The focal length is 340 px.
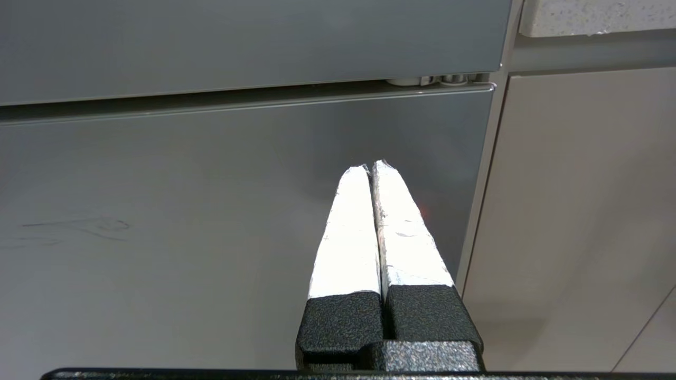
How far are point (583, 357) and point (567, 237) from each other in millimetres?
334

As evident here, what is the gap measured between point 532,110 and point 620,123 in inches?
4.05

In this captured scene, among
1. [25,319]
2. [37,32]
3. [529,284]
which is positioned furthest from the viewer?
[529,284]

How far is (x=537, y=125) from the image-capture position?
0.365 m

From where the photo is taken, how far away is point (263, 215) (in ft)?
1.034

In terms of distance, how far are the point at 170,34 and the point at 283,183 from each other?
137 mm

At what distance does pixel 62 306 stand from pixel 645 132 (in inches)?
26.62

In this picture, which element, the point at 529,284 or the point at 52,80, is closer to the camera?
the point at 52,80

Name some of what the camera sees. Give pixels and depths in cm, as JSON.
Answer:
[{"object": "fridge", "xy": [211, 211], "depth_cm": 31.0}]

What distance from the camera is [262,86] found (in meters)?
0.251

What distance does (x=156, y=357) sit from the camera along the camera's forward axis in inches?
17.60

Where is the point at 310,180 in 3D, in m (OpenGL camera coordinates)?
(-0.025, 0.013, -0.295)

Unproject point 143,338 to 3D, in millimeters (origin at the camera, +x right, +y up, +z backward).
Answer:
(-243, -177, -419)

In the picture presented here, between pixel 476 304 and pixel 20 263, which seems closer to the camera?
pixel 20 263

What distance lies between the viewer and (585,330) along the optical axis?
581 mm

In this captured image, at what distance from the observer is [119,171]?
285 millimetres

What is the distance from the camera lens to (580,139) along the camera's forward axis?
0.375 meters

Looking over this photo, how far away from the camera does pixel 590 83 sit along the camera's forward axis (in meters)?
0.340
